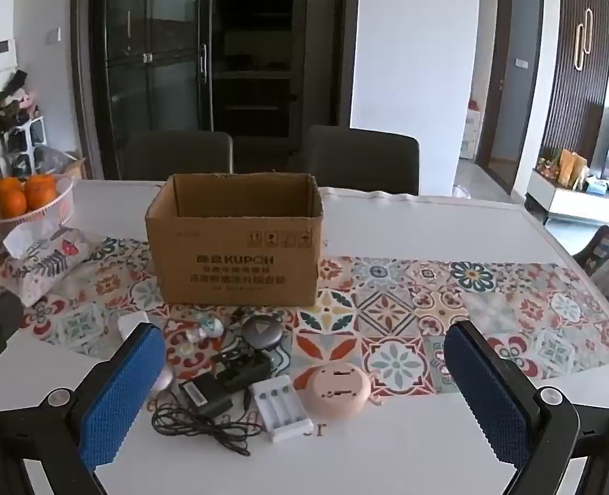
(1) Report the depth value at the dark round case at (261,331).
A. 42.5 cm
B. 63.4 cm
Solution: A. 42.5 cm
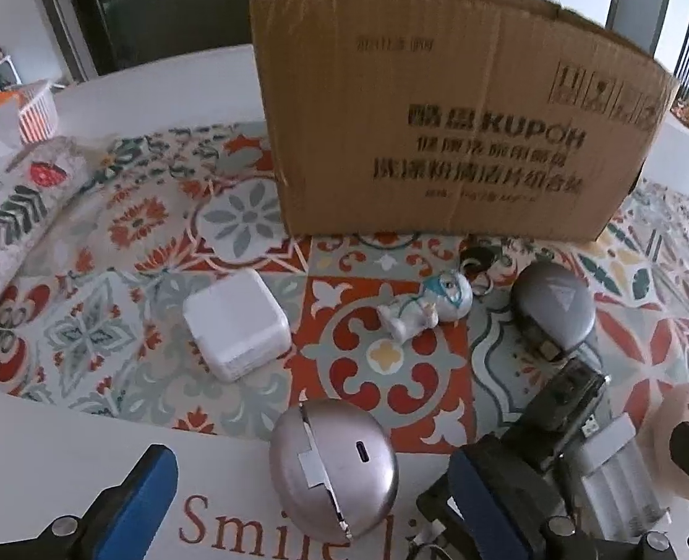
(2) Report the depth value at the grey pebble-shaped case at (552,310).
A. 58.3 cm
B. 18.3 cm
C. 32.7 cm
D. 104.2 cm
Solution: B. 18.3 cm
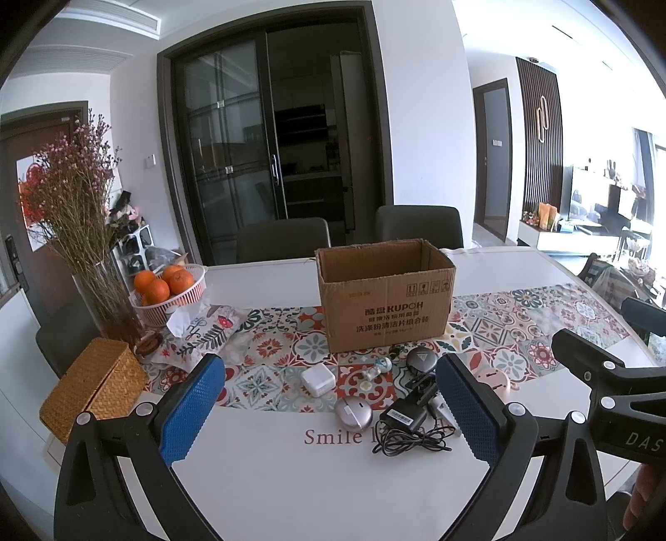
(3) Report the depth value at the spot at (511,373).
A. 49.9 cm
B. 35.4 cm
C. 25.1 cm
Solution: B. 35.4 cm
